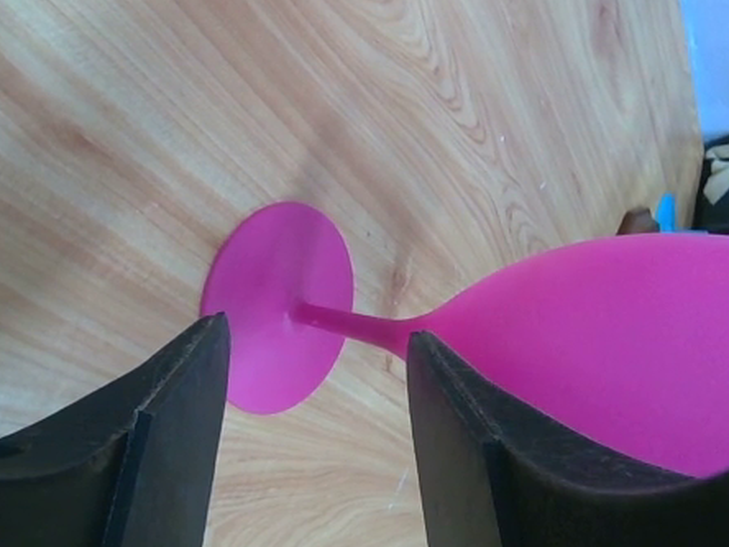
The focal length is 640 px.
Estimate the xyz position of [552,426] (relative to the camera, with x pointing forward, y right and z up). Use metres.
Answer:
(0.092, 0.026, -0.021)

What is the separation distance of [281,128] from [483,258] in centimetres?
16.5

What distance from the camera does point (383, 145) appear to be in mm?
261

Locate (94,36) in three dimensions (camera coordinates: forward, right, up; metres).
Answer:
(0.155, -0.068, 0.060)

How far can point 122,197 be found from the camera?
0.168 m

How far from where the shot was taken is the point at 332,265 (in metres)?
0.241

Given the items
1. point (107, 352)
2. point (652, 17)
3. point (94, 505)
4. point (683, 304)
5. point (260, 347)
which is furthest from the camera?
point (652, 17)

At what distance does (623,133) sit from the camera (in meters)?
0.510

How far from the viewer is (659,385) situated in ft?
0.403

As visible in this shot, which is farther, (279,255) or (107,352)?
(279,255)

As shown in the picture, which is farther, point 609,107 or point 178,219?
point 609,107

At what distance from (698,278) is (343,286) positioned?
0.138 metres

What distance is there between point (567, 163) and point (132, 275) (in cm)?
32.4

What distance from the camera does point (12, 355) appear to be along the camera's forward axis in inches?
5.91

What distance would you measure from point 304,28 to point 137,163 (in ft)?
0.266

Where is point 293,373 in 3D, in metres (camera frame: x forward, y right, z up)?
(0.231, -0.026, -0.036)

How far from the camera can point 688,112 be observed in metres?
0.671

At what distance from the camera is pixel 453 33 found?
29.2 centimetres

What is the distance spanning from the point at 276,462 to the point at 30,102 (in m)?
0.149

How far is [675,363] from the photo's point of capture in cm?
12.4

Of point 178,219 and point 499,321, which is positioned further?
point 178,219

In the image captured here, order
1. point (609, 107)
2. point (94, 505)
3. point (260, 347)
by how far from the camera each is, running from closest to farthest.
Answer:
point (94, 505)
point (260, 347)
point (609, 107)

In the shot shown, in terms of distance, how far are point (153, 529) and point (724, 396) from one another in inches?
3.87
